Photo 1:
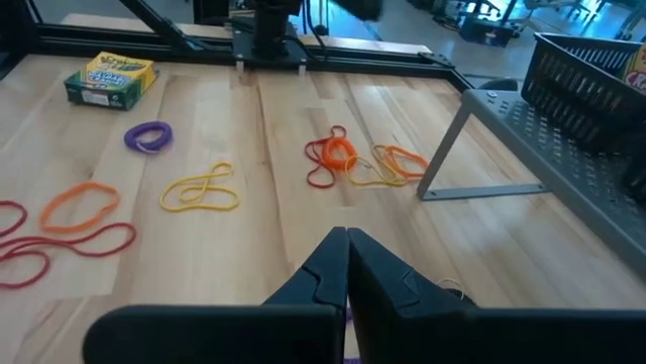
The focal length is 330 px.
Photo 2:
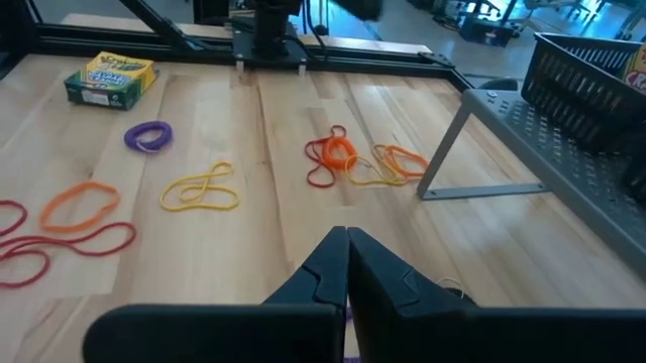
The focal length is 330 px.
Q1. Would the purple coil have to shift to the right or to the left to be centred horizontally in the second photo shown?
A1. Right.

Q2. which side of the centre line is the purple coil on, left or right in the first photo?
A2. Left.

